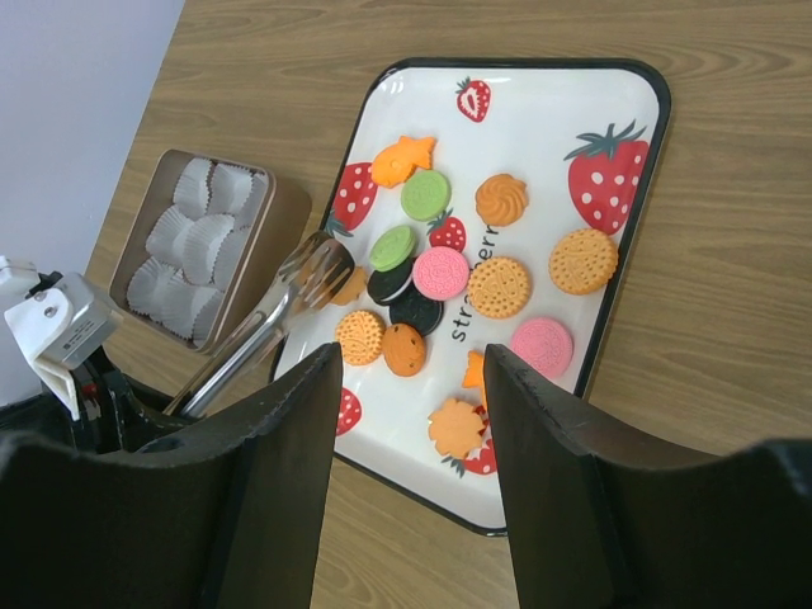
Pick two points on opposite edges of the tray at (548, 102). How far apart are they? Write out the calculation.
Physical size ≈ 35.5 cm
Opposite edges: (401, 490), (530, 59)
Apparent size = √((530 − 401)² + (490 − 59)²) = 450 px
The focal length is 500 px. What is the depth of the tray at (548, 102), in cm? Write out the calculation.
Depth = focal length × physical size ÷ apparent size = 500 × 35.5 ÷ 450 = 39.4 cm
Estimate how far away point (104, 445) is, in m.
0.30
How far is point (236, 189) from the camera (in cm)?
50.9
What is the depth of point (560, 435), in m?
0.08
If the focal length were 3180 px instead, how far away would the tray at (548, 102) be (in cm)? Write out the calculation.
Depth = focal length × physical size ÷ apparent size = 3180 × 35.5 ÷ 450 = 250.9 cm
